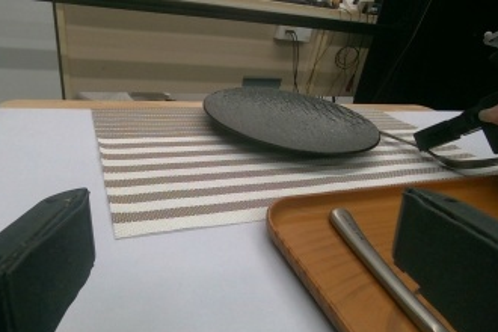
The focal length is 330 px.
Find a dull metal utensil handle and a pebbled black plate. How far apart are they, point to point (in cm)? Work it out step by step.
Dull metal utensil handle: at (429, 326), depth ≈ 16.7 cm
Pebbled black plate: at (295, 121), depth ≈ 41.5 cm
Offset in the image plane ≈ 15.0 cm
Depth offset = 41.5 - 16.7 = 24.8 cm
Distance = sqrt(offset in the image plane^2 + depth offset^2) = sqrt(15.0^2 + 24.8^2) = 29.0 cm
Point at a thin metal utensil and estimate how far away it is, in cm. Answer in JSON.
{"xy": [480, 162], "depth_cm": 37.5}
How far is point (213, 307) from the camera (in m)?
0.171
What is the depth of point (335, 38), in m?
1.617
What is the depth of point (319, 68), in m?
1.674
